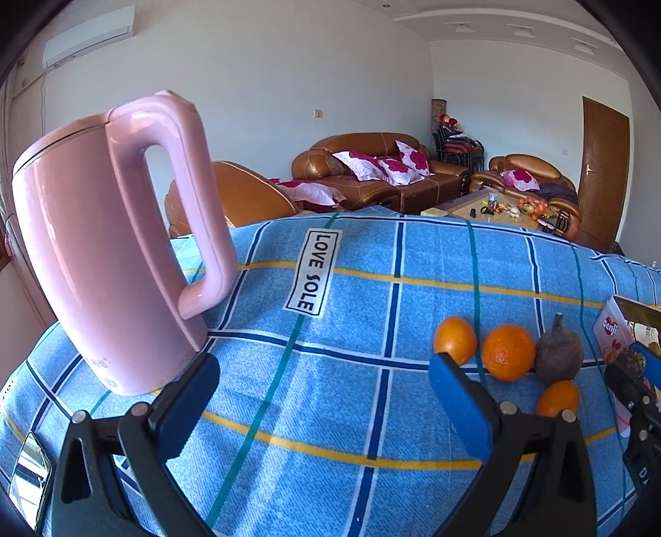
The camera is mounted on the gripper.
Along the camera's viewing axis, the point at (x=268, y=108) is 180.2 cm out.
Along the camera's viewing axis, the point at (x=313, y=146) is 224.0 cm out.
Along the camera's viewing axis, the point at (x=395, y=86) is 252.1 cm out.
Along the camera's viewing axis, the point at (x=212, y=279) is 16.6 cm out.
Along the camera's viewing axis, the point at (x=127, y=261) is 13.1 cm out.
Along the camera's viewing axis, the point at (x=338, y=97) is 215.0 cm out.
